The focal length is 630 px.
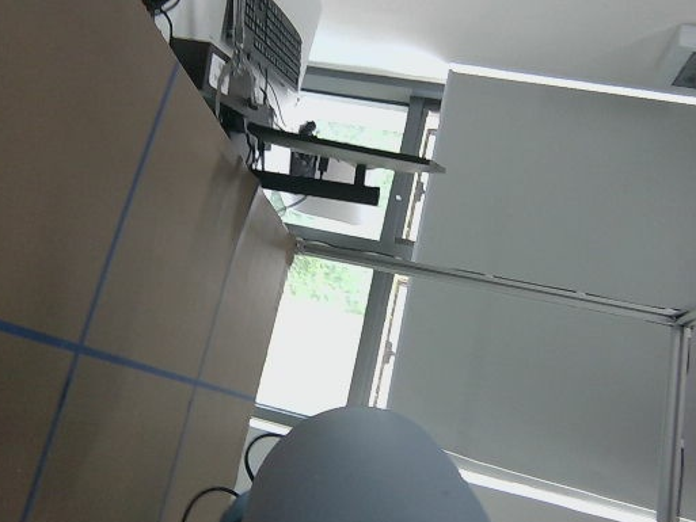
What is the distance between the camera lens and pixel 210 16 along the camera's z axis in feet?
3.638

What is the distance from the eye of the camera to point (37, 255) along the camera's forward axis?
2.120 ft

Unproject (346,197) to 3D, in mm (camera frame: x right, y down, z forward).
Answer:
(-3, -133, 1304)

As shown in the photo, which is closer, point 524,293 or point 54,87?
point 54,87

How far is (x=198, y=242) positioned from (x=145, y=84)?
1.019 feet

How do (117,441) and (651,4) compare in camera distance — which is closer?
(117,441)

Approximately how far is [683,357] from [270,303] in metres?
0.918

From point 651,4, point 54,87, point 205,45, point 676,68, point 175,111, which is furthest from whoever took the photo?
point 676,68

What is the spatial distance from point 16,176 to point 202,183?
414 millimetres

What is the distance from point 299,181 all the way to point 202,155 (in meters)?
0.369

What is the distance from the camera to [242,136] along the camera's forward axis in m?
1.240

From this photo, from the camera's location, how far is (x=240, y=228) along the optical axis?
119.0 cm

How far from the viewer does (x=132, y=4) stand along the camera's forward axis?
28.07 inches

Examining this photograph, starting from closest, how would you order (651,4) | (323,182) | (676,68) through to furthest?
(323,182) < (651,4) < (676,68)

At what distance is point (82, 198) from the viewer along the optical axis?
0.700 metres

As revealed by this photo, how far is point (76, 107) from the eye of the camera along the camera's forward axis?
0.658m

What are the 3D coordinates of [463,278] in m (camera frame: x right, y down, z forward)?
(0.283, 0.043, 1.558)

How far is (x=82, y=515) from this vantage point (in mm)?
838

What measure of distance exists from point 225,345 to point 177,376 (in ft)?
0.648

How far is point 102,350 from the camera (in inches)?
31.73

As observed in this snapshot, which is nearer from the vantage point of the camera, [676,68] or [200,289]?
[200,289]

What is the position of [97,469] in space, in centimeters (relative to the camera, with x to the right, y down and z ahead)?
(-34.1, 28.4, 85.4)

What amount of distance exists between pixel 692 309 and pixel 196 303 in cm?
102.5
